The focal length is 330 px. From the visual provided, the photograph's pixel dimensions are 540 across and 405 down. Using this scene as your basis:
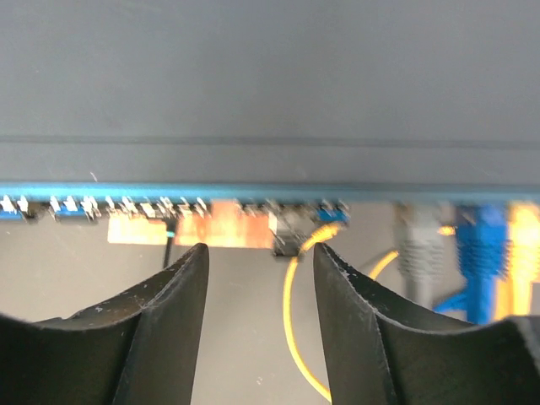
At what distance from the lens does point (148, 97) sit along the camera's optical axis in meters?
0.12

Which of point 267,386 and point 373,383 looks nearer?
point 373,383

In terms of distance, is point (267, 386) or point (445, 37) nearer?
point (445, 37)

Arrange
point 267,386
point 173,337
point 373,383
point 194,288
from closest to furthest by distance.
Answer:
point 373,383 < point 173,337 < point 194,288 < point 267,386

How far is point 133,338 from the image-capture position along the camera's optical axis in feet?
0.21

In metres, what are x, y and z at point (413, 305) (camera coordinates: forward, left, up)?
(0.082, -0.036, -0.025)

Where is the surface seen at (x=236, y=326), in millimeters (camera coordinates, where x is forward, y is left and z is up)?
(398, 40, -147)

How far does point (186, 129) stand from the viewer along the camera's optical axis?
11.5 cm

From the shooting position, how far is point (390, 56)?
4.63 inches

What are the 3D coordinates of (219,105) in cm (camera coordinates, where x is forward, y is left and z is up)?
(11.6, 1.8, 3.5)

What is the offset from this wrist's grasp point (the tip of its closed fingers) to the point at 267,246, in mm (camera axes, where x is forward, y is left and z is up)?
(250, 0, -30)

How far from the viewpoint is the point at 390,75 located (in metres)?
0.12

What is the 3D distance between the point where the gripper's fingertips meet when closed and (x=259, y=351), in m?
0.29

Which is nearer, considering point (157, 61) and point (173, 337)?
point (173, 337)

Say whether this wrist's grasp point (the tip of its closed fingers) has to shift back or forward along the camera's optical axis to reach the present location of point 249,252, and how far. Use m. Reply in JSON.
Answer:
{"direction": "forward", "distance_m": 0.257}

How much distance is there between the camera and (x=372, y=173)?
117 millimetres

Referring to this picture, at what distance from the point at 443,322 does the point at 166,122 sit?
10.1 cm

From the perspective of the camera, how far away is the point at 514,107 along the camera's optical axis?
4.65 inches

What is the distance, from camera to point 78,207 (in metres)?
0.12

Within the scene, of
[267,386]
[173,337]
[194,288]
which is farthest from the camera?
[267,386]

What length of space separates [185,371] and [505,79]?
0.15m

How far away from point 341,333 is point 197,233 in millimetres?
325

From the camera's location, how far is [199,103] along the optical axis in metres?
0.12

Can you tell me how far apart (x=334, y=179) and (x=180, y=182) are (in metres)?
0.05

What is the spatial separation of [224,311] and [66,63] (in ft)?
1.11

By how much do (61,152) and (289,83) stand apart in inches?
3.27

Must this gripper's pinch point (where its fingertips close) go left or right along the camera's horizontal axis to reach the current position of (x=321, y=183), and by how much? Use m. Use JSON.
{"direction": "right", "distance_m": 0.022}
